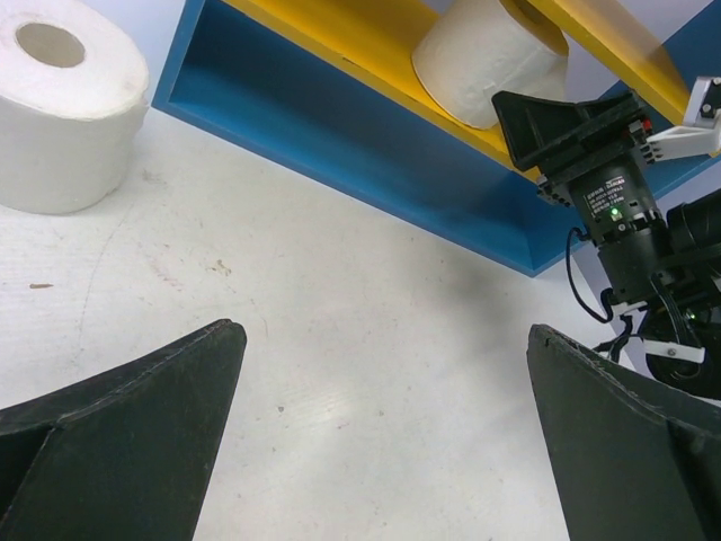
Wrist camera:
Prompt: Checking alignment with the white paper towel roll seen at (38, 70): does the arm go left or right?
A. left B. right
Response: A

Prompt: gripper pushed 13 in where it points... still short of the white paper towel roll seen at (38, 70)?
A. Yes B. No
Response: B

